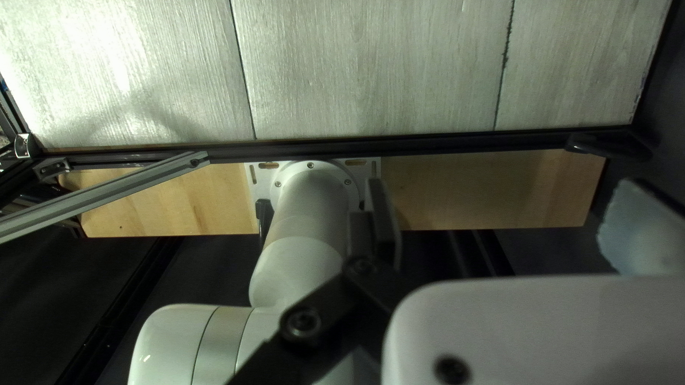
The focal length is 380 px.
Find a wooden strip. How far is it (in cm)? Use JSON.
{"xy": [581, 40], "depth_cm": 41.5}
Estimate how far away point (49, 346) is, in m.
0.73
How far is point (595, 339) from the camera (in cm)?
6.9
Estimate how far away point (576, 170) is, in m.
0.50
